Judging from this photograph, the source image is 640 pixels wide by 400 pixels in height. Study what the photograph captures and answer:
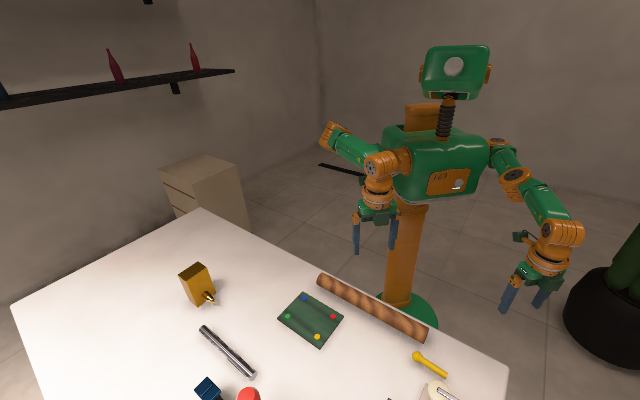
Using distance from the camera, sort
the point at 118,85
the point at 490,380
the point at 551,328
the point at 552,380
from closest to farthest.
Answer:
the point at 490,380
the point at 552,380
the point at 551,328
the point at 118,85

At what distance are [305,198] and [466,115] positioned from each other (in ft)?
6.48

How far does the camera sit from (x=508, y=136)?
2.80 meters

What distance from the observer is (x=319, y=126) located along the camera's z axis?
163.66 inches

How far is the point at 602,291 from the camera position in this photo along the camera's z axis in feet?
4.28

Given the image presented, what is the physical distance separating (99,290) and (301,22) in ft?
11.37

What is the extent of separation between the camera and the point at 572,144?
8.282ft

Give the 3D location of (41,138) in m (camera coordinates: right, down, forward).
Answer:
(-1.845, -0.407, 1.787)

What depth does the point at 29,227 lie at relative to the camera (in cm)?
186.0

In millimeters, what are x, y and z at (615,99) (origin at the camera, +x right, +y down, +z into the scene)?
(2450, -833, 2236)

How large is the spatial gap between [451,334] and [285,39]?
130.78 inches

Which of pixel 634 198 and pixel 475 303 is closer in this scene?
pixel 475 303

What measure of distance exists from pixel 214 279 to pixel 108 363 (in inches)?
13.30

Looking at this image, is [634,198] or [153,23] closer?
[153,23]

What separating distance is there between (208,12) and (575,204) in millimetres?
3782

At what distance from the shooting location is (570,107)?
2420mm

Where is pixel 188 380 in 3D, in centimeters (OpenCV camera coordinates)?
(-32.6, 44.8, 66.9)

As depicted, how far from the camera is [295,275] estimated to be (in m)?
0.94

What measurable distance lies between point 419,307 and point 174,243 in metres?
1.25

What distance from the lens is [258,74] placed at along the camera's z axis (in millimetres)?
3006

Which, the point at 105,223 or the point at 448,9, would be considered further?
the point at 448,9

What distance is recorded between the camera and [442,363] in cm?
67.1

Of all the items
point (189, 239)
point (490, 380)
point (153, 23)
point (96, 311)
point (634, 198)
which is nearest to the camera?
point (490, 380)
